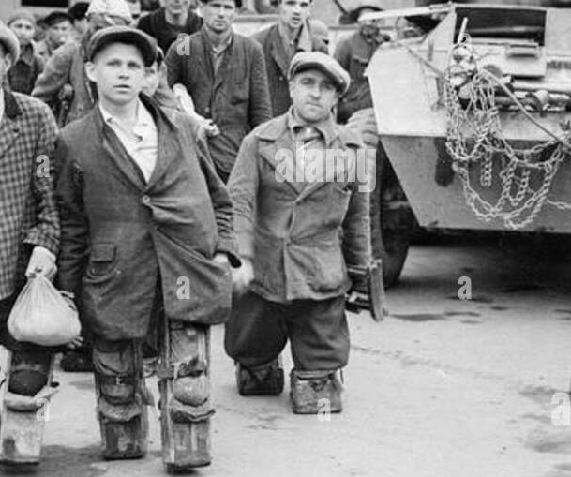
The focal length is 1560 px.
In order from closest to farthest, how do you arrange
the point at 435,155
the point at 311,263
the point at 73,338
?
1. the point at 73,338
2. the point at 311,263
3. the point at 435,155

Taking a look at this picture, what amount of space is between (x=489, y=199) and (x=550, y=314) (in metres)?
0.73

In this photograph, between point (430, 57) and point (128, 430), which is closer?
point (128, 430)

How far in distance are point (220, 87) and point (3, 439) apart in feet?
10.1

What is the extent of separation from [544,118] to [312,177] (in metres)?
2.64

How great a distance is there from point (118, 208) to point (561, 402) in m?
2.22

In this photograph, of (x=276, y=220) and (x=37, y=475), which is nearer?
(x=37, y=475)

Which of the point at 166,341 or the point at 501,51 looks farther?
the point at 501,51

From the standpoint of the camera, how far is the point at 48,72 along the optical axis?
24.9 feet

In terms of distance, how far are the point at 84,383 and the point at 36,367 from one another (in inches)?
63.3

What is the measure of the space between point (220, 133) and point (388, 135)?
119 centimetres

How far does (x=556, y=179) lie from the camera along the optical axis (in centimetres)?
848

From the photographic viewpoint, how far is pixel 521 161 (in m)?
8.39

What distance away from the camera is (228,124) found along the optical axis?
310 inches

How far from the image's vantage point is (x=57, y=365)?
7.11 m

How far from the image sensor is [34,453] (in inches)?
203

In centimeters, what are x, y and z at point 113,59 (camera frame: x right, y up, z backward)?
(-57, 60, -520)

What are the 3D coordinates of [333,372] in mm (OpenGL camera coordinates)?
(193, -539, -6262)

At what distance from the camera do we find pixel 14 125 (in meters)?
5.27

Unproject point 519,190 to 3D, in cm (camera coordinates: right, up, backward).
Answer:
(129, 26, -854)

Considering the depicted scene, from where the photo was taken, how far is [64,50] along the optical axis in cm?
763

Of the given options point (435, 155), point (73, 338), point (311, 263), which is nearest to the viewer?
point (73, 338)

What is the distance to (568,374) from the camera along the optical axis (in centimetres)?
700
